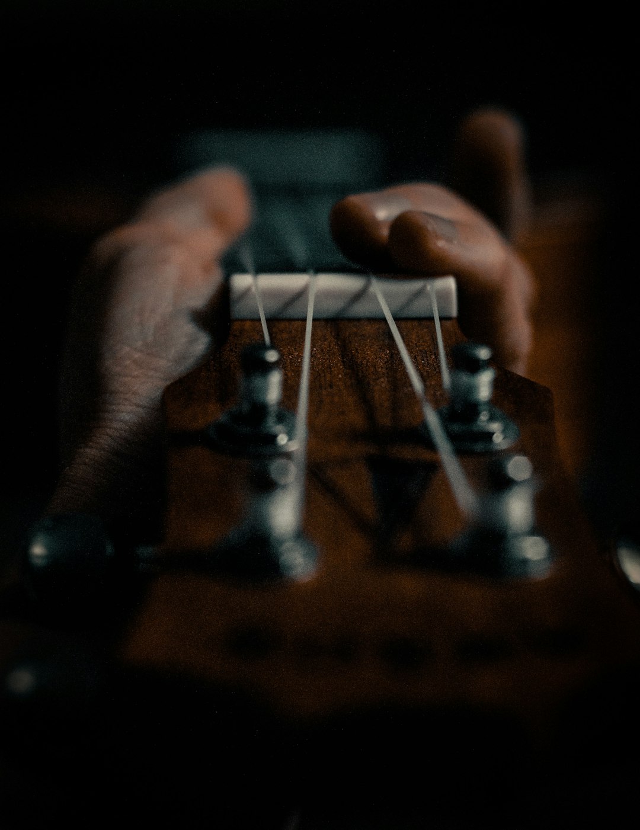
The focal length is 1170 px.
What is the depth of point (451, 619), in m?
0.155
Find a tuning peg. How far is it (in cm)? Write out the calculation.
Position in the image: (268, 529)
Endpoints: (256, 580), (285, 455)
Size in pixels = sqrt((285 - 256)**2 + (580 - 455)**2) = 128 px
Physical size ~ 1.8 cm
Distance = focal length * physical size / size in pixels = 1170 * 1.8 / 128 = 16.5 cm
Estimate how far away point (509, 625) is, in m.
0.153
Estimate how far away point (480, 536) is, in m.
0.163
